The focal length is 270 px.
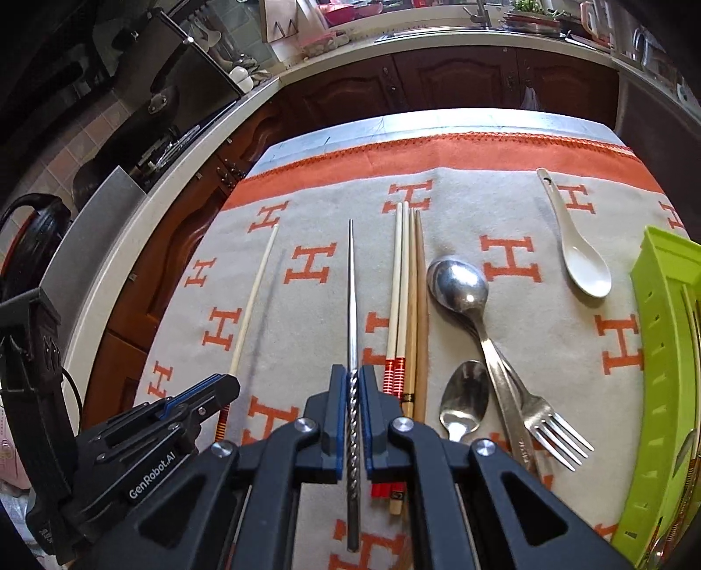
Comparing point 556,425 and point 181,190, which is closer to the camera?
point 556,425

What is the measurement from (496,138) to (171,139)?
2.522 feet

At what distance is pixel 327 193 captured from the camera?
0.293 m

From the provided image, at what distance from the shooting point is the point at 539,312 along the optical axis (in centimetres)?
15.1

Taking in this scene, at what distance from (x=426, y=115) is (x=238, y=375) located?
438mm

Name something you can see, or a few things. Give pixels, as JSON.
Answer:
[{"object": "metal chopstick", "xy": [352, 303]}]

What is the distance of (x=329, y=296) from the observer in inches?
8.55

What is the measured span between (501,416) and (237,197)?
43.8 centimetres

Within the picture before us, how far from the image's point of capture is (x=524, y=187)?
0.205 meters

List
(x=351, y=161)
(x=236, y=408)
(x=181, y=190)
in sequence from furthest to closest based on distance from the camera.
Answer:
(x=181, y=190) > (x=351, y=161) > (x=236, y=408)

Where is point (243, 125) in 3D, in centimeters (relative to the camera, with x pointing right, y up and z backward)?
(-26.1, 42.9, -50.8)

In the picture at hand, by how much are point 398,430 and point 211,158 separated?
0.580m

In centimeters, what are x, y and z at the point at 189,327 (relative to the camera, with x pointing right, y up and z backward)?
(-18.4, -2.9, -26.5)

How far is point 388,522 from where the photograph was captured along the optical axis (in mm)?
120

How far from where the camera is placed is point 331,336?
19.8cm

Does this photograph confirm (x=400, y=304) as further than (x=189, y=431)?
Yes

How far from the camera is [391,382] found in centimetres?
16.3

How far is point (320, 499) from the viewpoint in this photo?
0.139 m
